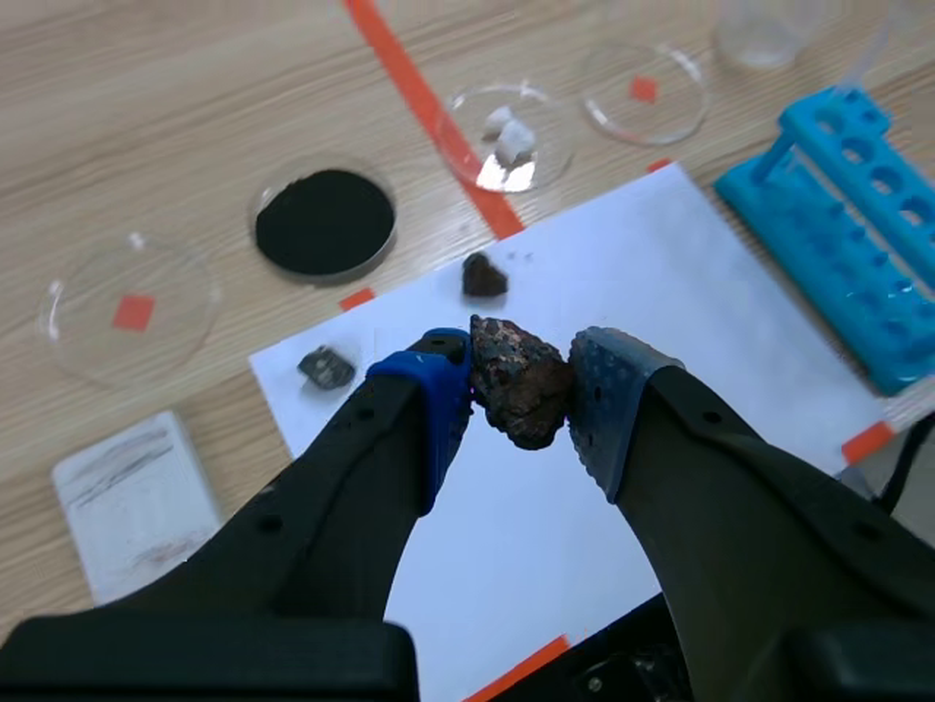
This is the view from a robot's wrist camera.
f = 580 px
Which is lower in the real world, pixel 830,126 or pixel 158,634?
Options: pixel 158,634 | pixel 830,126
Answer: pixel 830,126
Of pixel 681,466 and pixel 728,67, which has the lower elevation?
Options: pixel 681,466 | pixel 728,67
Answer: pixel 728,67
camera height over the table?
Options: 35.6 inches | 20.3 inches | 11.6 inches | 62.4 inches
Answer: 11.6 inches
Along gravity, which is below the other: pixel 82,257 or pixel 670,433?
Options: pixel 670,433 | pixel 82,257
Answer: pixel 82,257
